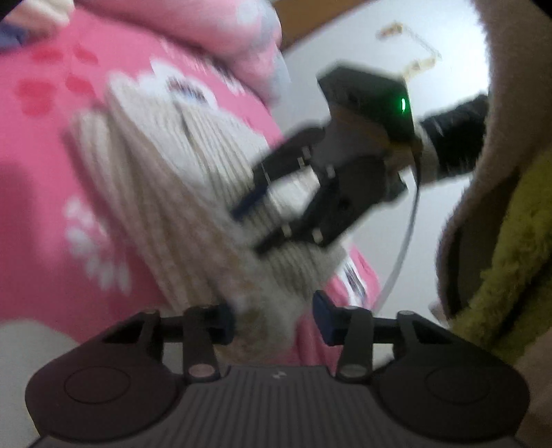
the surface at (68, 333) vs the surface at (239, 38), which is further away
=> surface at (239, 38)
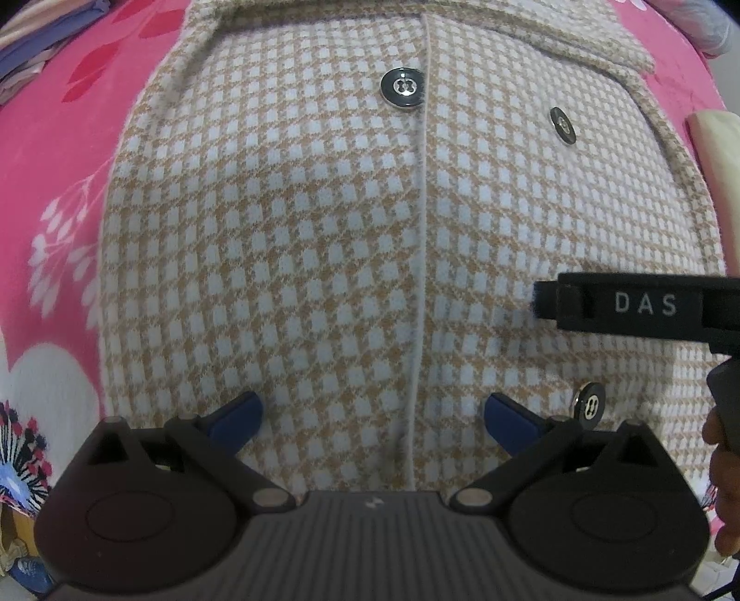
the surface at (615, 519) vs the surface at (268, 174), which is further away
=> surface at (268, 174)
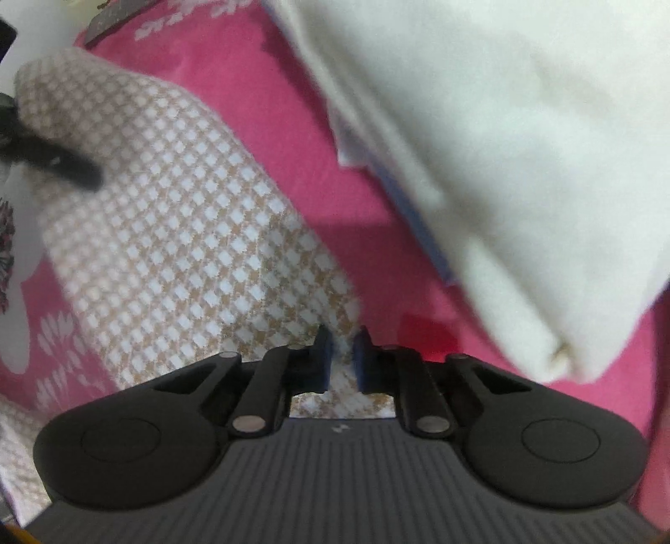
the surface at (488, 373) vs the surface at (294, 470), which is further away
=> surface at (488, 373)
